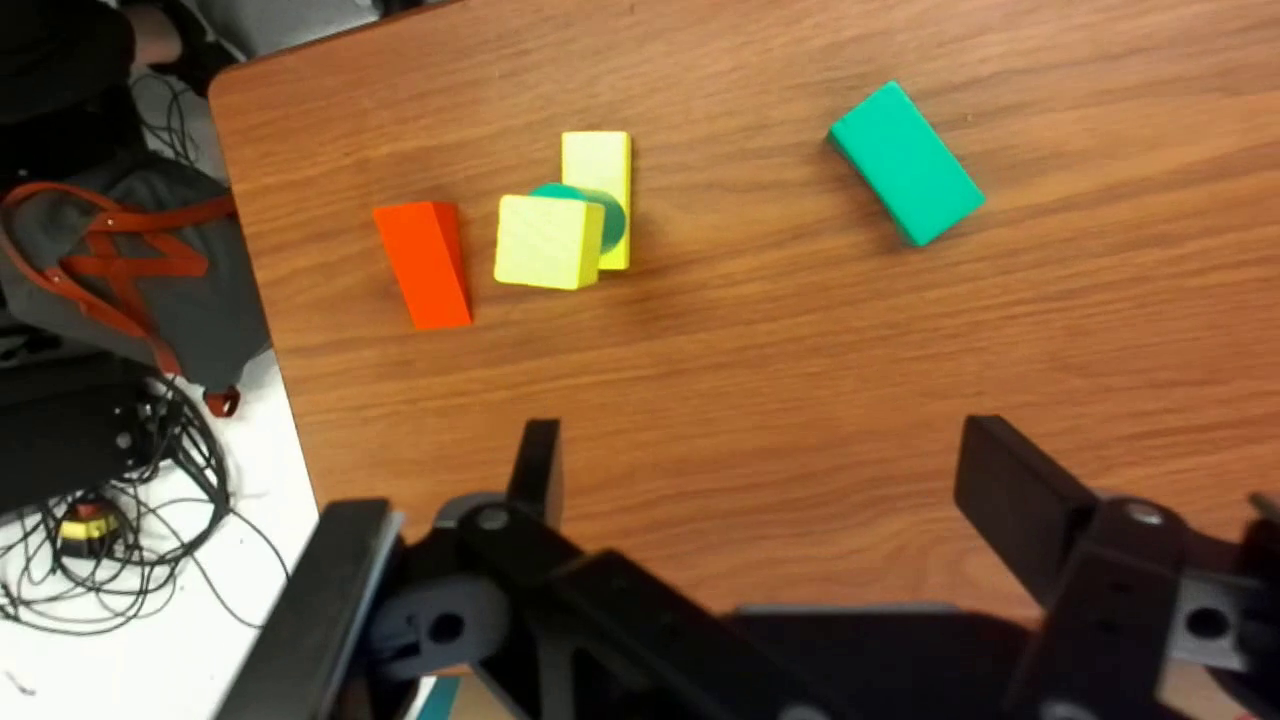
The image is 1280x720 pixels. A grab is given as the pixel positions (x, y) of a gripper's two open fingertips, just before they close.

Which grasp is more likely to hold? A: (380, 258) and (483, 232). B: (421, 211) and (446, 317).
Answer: A

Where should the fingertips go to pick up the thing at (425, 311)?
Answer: [[387, 274], [483, 260]]

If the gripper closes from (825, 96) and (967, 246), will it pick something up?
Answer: Yes

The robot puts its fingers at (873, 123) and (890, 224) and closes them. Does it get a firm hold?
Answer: No

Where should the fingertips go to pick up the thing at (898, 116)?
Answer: [[846, 208], [953, 126]]

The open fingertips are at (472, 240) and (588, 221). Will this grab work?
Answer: No

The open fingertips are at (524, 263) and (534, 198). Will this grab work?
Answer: No

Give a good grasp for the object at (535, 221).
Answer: [[531, 332], [611, 144]]

